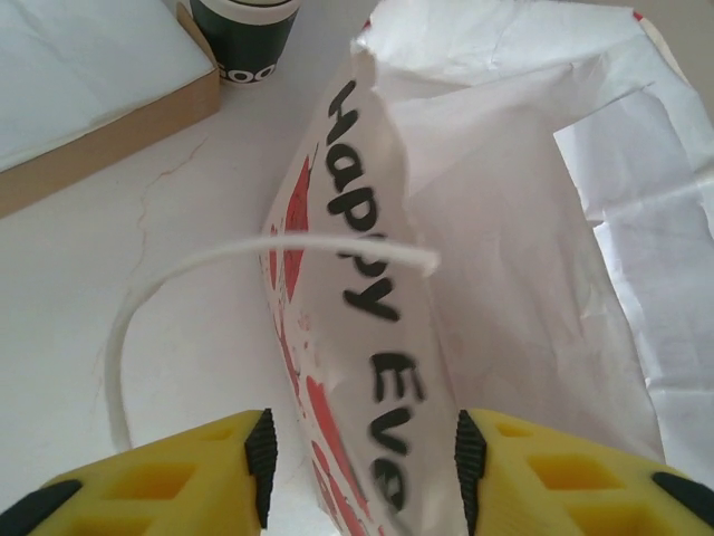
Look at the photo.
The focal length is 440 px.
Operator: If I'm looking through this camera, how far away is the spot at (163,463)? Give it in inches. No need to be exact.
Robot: 3
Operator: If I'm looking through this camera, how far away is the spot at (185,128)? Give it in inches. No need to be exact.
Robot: 14
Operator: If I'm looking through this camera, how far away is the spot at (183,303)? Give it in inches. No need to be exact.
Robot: 13
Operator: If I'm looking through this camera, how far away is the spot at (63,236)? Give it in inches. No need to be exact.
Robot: 12
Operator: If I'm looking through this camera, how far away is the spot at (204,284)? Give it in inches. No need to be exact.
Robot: 13
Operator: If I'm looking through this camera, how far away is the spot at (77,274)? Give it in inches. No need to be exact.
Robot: 12
